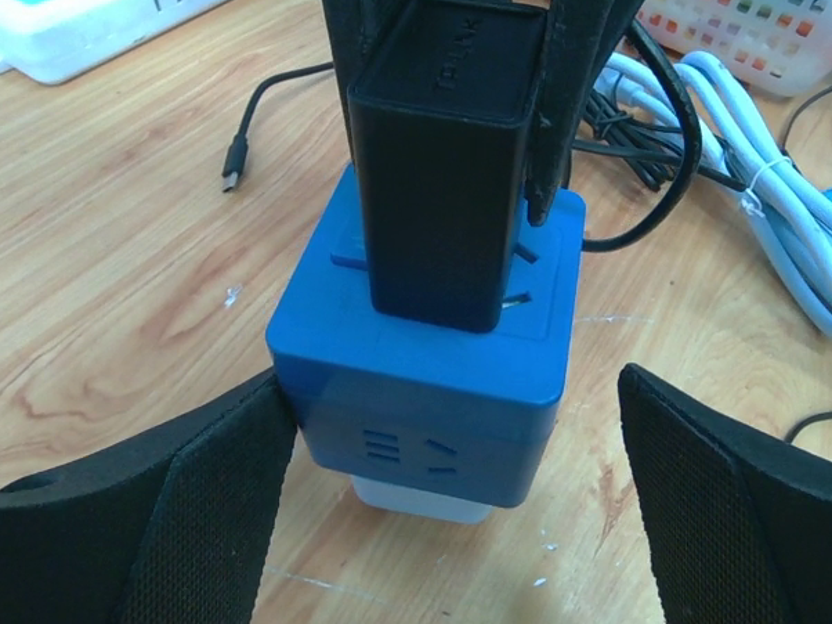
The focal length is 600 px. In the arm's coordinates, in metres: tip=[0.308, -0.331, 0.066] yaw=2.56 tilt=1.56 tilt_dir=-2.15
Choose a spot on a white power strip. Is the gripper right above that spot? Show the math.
White power strip: at (44, 15)
Going straight down, the gripper lands at: (461, 372)
Error right in the picture ≈ -0.185 m
Error up in the picture ≈ 0.174 m
Picture right, in the arm's axes = (cos(yaw), sin(yaw)) = (cos(2.56), sin(2.56)) = (-0.836, 0.549)
Picture up, in the arm's axes = (-sin(yaw), cos(yaw)) = (-0.549, -0.836)
Move = error right × picture right + error up × picture up = -0.185 × (-0.836, 0.549) + 0.174 × (-0.549, -0.836) = (0.059, -0.247) m
Goal = tip + move = (0.308, -0.331) + (0.059, -0.247) = (0.367, -0.578) m
Distance to move = √(0.059² + (-0.247)²) = 0.254 m
Lined up (within 0.02 m)? 0.254 ≥ 0.02, so no
